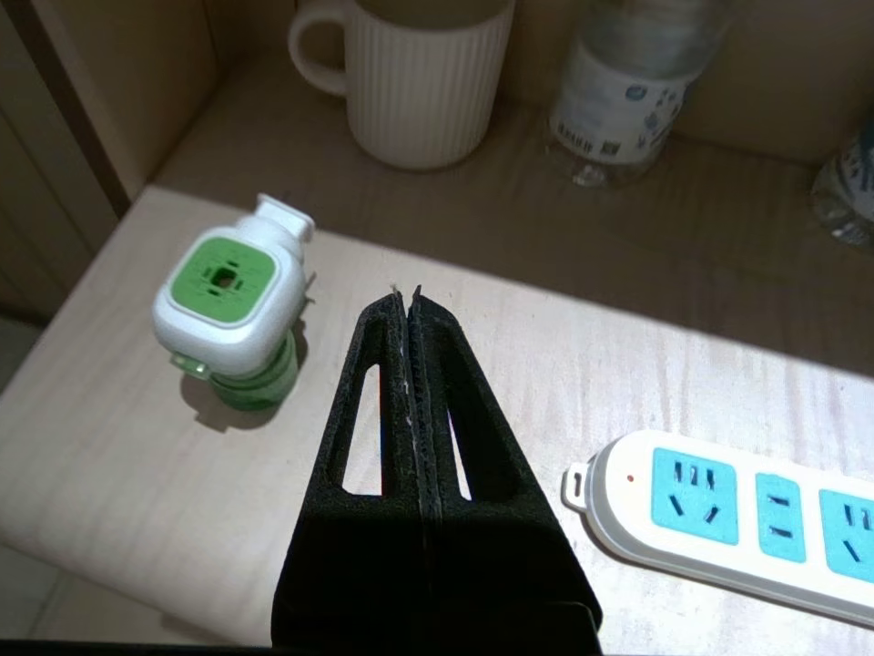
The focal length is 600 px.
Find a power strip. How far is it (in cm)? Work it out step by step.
Location: (753, 523)
Endpoints: (740, 591), (776, 461)
Span in pixels = √((776 − 740)² + (591 − 461)²) = 135 px
Physical span ≈ 5.5 cm
Distance = focal length × physical span / span in pixels = 600 × 5.5 / 135 = 24.4 cm
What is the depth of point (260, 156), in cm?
38.4
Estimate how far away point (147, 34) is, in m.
0.331
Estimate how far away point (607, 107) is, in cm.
31.3
